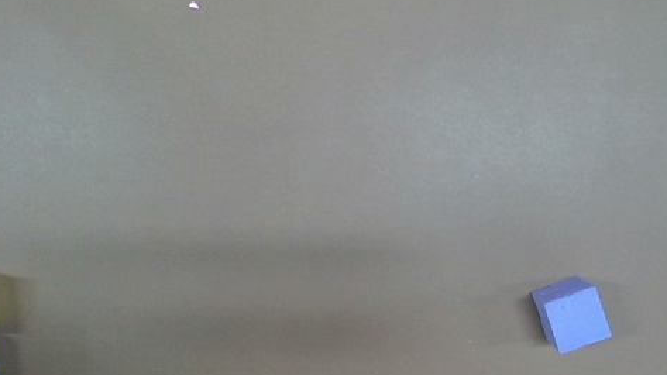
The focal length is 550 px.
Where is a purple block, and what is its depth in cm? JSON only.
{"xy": [570, 306], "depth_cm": 57.4}
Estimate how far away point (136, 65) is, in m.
0.59
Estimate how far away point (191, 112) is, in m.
0.60
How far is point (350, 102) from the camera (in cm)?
59.9
